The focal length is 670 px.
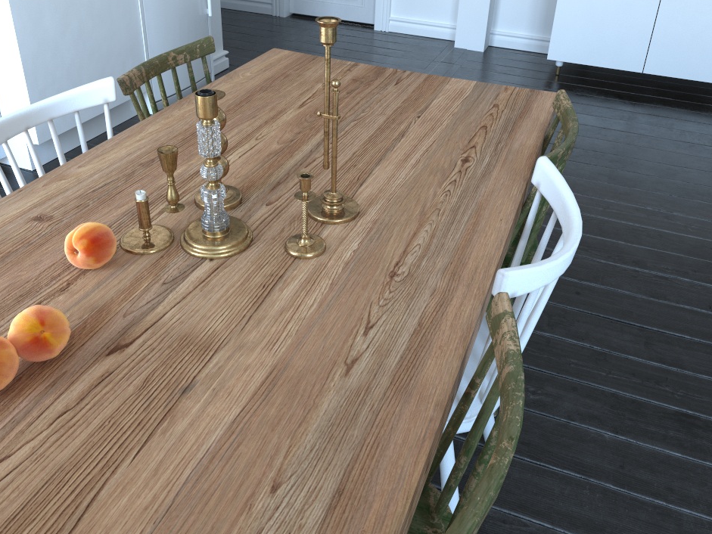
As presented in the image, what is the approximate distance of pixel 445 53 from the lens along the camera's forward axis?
4.71 meters

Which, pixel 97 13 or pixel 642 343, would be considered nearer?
pixel 642 343

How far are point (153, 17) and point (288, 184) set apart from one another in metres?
2.34

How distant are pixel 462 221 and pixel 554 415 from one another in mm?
814

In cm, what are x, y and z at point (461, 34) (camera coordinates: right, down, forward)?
(79, -172, 476)

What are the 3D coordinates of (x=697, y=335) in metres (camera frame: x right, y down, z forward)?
(1.13, 0.22, 2.24)

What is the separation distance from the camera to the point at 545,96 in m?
2.03

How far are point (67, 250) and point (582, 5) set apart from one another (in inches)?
150

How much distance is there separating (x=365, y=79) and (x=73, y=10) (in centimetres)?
159

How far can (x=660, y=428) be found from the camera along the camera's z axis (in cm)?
191

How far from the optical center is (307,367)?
1035mm

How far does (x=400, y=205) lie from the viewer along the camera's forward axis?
145 centimetres

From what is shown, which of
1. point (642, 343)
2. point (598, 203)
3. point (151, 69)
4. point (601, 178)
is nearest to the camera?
point (151, 69)

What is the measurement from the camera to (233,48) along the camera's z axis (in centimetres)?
463

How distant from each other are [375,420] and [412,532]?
0.28 m

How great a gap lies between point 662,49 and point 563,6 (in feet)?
2.18

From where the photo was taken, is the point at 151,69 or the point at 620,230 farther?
the point at 620,230

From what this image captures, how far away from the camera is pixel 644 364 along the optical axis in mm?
2117

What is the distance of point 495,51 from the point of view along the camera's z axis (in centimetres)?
479

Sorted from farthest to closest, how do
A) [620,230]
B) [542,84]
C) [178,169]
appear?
[542,84]
[620,230]
[178,169]

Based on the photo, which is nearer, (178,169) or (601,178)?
(178,169)

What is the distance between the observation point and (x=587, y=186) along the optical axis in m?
3.08

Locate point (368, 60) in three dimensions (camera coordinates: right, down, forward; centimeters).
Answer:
(9, -143, 451)
